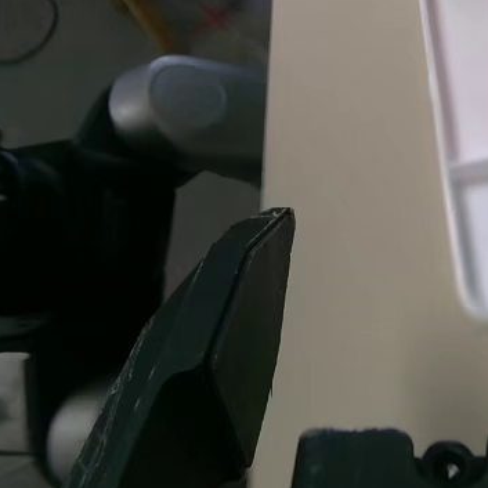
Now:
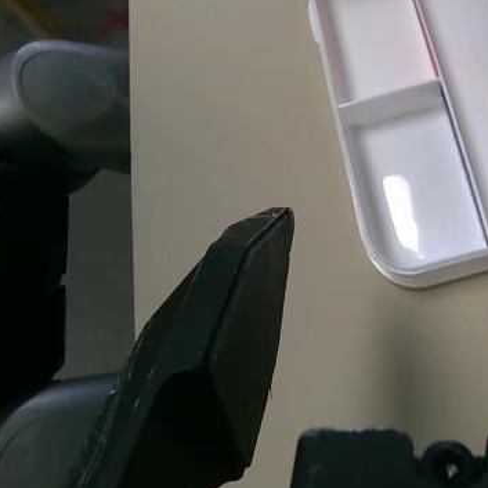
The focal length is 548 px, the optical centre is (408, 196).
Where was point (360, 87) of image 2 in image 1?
[466, 148]
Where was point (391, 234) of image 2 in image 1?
[483, 282]
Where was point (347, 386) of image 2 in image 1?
[432, 407]
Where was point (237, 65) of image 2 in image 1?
[358, 113]
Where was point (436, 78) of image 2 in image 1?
out of view
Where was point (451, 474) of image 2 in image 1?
on the gripper
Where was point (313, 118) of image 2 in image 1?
[421, 168]
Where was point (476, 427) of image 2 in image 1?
out of view
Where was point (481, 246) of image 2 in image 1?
out of view
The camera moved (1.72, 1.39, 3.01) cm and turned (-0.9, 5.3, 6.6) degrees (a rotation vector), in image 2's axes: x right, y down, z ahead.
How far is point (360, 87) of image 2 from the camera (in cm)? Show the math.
In image 1: (466, 148)
Lens distortion: small
Corrected for the turn = (466, 148) rotated by (0.9, -5.3, -6.6) degrees = (409, 136)
Disparity in x = 409 - 360 = 49 px
Pixels from centre = 409 - 408 = 1 px
Depth = (focal length * move right - pixels from centre * move ahead) / disparity = (548 * 1.72 - 1 * 3.01) / 49 = (942.56 - 3.01) / 49 = 939.55 / 49 = 19.2 cm
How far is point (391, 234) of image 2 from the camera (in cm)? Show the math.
In image 1: (483, 282)
Lens distortion: small
Corrected for the turn = (483, 282) rotated by (0.9, -5.3, -6.6) degrees = (441, 266)
Disparity in x = 441 - 391 = 50 px
Pixels from centre = 441 - 408 = 33 px
Depth = (focal length * move right - pixels from centre * move ahead) / disparity = (548 * 1.72 - 33 * 3.01) / 50 = (942.56 - 99.33) / 50 = 843.23 / 50 = 16.9 cm
